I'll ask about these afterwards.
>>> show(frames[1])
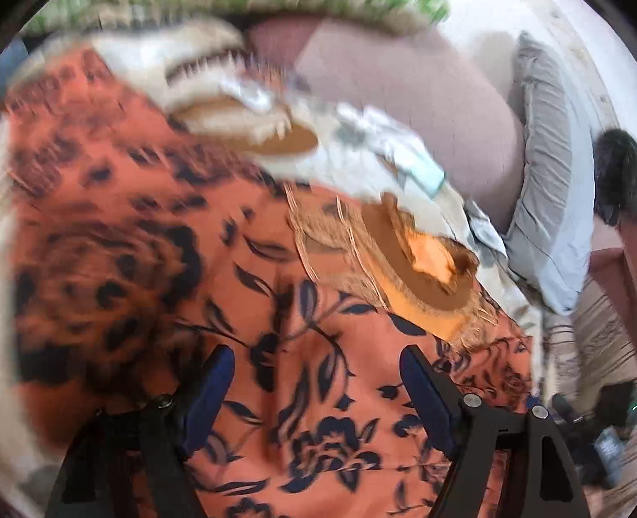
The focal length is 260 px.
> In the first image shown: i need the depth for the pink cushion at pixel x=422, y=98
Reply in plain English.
Its depth is about 292 millimetres.
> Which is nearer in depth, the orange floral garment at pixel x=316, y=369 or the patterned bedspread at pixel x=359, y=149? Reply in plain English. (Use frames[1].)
The orange floral garment is in front.
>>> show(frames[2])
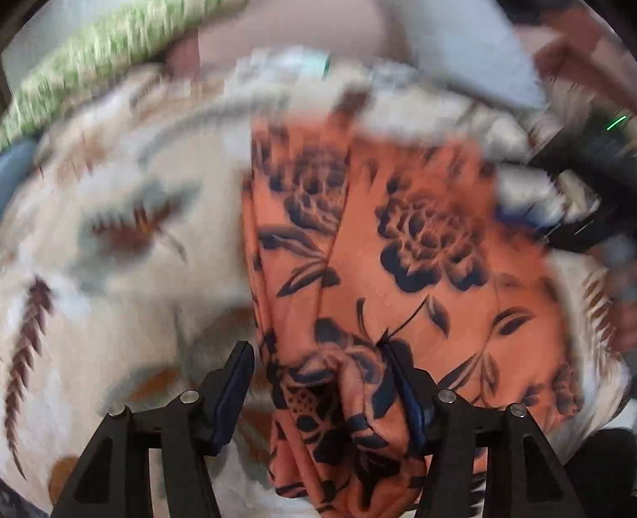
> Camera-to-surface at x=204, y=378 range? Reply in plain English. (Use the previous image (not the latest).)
I'd estimate 77 millimetres.
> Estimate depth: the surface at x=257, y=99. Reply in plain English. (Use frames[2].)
Roughly 312 millimetres from the viewpoint.
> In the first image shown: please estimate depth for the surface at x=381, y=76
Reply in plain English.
Close to 276 millimetres.
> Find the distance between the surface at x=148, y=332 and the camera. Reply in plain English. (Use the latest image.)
Around 141 millimetres.
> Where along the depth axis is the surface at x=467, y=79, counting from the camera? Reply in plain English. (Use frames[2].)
The depth is 318 millimetres.
